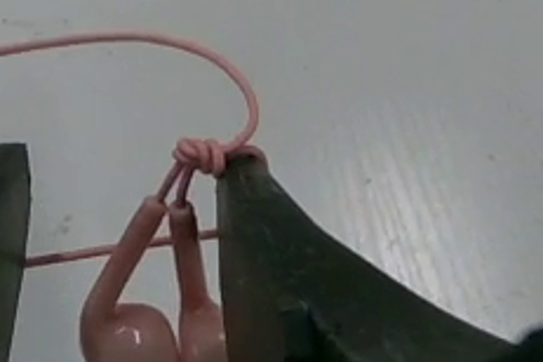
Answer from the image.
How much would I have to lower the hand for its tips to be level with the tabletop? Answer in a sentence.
The tips are 0.216 m up.
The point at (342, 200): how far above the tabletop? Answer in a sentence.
Its height is 0.000 m.
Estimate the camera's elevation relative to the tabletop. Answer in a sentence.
It's 0.338 m up.
